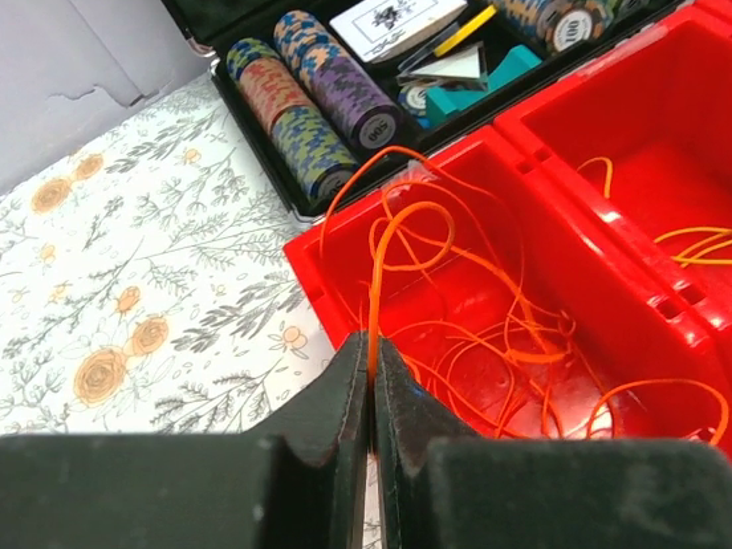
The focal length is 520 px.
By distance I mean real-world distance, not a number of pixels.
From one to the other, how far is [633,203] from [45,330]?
1.325 ft

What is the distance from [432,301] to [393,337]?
31 millimetres

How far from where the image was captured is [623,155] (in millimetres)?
304

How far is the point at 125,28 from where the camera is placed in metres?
0.447

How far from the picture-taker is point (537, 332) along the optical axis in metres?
0.271

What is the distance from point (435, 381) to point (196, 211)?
230 millimetres

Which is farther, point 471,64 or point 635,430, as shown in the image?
point 471,64

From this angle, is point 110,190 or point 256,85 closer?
point 256,85

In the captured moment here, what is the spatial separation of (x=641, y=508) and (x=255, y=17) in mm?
467

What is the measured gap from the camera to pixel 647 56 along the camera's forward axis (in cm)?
25.6

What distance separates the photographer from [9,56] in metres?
0.421

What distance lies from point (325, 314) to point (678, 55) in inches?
8.77

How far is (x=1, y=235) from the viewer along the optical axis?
0.449 metres

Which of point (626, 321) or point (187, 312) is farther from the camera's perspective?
point (187, 312)

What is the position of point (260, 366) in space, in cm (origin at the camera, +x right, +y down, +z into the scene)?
(-6.3, 5.6, 31.4)

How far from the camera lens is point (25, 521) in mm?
30

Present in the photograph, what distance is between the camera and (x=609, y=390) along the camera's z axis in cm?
24.6

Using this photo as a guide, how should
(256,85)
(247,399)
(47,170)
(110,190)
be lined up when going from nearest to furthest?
(247,399) < (256,85) < (110,190) < (47,170)

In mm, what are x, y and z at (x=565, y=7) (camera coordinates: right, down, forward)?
(133, -179, 345)

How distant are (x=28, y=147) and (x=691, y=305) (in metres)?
0.525

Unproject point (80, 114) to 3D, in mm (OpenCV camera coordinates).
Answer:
(-258, -144, 474)

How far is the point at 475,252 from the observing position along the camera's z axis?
0.959 feet

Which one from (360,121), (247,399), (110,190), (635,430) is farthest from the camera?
(110,190)
